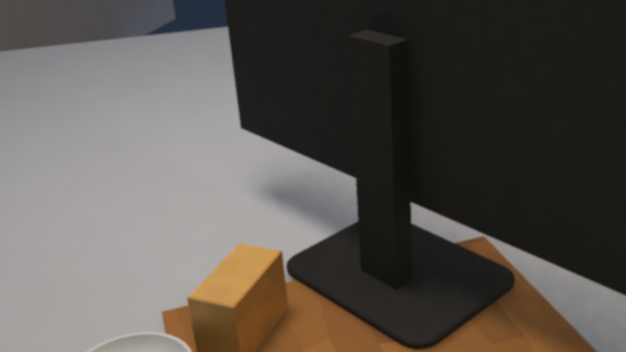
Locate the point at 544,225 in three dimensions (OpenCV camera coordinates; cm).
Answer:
(20.2, 4.3, 62.5)

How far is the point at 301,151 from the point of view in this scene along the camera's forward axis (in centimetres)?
87.4

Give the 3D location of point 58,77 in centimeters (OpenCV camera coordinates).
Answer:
(-53.4, -20.7, 156.4)

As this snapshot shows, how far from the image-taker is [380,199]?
745 mm

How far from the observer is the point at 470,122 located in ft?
2.132

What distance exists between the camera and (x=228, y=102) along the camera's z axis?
4.464ft

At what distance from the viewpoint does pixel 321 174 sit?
3.499 feet

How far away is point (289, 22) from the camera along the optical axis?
0.803m

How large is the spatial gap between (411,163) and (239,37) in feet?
0.957

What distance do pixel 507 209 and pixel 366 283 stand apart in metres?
0.203

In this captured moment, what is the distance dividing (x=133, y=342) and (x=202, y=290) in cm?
8.5

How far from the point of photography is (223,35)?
5.813ft

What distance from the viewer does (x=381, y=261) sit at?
0.781 metres

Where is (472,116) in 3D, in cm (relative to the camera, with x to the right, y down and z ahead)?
(14.3, -5.3, 64.5)

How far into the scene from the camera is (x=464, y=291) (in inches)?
30.20
